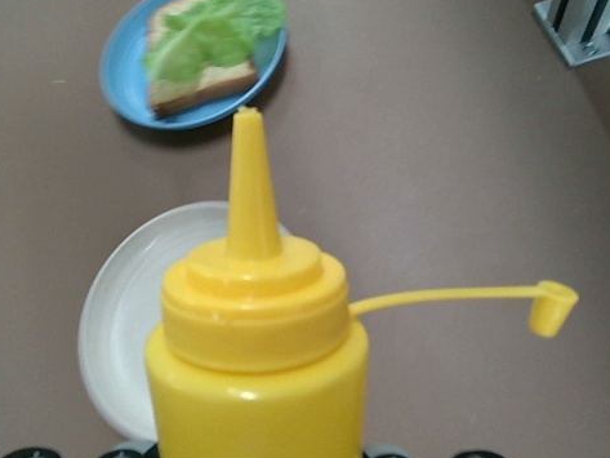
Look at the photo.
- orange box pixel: Not in frame.
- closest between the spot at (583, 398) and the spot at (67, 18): The spot at (583, 398).
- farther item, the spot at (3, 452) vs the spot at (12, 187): The spot at (12, 187).
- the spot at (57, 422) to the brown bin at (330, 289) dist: Not in the image.
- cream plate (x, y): (120, 327)
